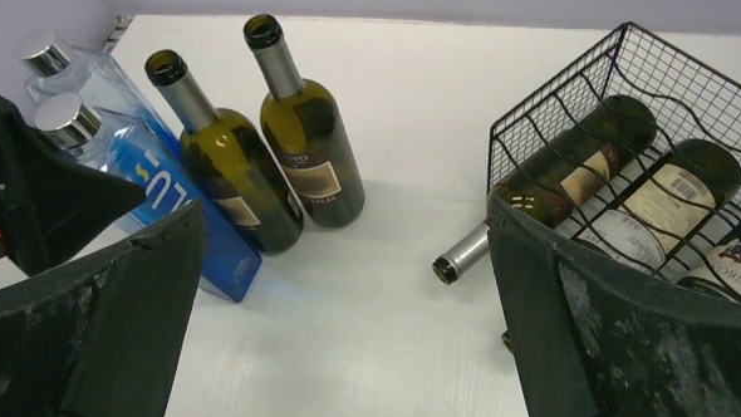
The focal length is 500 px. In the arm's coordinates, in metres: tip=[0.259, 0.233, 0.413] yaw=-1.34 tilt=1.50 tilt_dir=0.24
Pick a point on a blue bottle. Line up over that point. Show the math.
Blue bottle: pixel (109, 143)
Where the gripper would land: (432, 415)
Gap right in the image ≈ -0.196 m
Gap up in the image ≈ 0.137 m
Image right, in the arm's axes = (cos(yaw), sin(yaw)) = (cos(-1.34), sin(-1.34)) = (0.229, -0.973)
Image up, in the arm's axes = (-sin(yaw), cos(yaw)) = (0.973, 0.229)
Move = gap right × image right + gap up × image up = -0.196 × (0.229, -0.973) + 0.137 × (0.973, 0.229) = (0.088, 0.222) m
New position = tip + move = (0.259, 0.233) + (0.088, 0.222) = (0.347, 0.455) m
Distance to move = √(0.088² + 0.222²) = 0.239 m
Lined up before the move (within 0.02 m)? 0.239 ≥ 0.02, so no
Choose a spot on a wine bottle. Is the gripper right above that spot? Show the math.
Wine bottle: pixel (593, 150)
Where the gripper would land: (432, 415)
Gap right in the image ≈ 0.190 m
Gap up in the image ≈ 0.228 m
Image right, in the arm's axes = (cos(yaw), sin(yaw)) = (cos(-1.34), sin(-1.34)) = (0.229, -0.973)
Image up, in the arm's axes = (-sin(yaw), cos(yaw)) = (0.973, 0.229)
Move = gap right × image right + gap up × image up = 0.190 × (0.229, -0.973) + 0.228 × (0.973, 0.229) = (0.265, -0.133) m
New position = tip + move = (0.259, 0.233) + (0.265, -0.133) = (0.524, 0.100) m
Distance to move = √(0.265² + (-0.133)²) = 0.297 m
Lined up (within 0.02 m)? 0.297 ≥ 0.02, so no
